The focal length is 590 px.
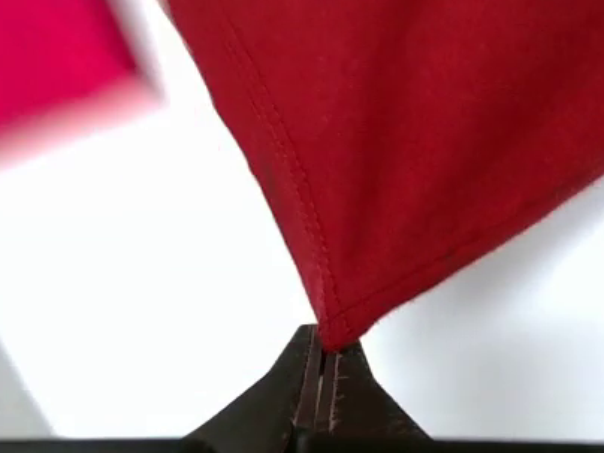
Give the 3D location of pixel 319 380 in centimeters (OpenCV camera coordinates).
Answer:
(0.3, 2.8, 10.4)

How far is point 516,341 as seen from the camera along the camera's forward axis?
0.274m

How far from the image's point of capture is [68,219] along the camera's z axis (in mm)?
342

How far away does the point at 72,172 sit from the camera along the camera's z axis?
1.105 feet

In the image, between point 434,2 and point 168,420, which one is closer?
point 434,2

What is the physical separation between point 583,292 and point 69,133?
0.911ft

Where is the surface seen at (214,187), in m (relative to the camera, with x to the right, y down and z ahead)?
(-0.045, -0.020, 0.311)

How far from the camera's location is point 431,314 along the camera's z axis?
0.285 m

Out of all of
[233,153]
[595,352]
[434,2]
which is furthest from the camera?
[233,153]

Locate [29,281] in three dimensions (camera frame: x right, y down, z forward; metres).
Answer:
(-0.161, 0.033, 0.358)

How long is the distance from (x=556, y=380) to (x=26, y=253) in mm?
302

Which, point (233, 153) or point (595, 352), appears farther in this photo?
point (233, 153)

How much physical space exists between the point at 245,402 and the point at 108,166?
26.0 centimetres

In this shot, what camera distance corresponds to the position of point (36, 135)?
0.335m

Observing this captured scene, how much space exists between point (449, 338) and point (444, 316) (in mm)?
12

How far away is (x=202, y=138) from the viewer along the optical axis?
309 mm

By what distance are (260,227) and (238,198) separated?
0.019 metres

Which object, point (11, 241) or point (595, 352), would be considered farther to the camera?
point (11, 241)

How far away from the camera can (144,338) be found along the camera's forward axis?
1.112ft

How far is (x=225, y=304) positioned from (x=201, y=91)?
11.0cm

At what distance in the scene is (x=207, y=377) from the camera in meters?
0.330

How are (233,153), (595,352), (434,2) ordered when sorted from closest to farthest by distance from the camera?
(434,2) → (595,352) → (233,153)

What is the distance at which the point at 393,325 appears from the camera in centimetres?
29.2
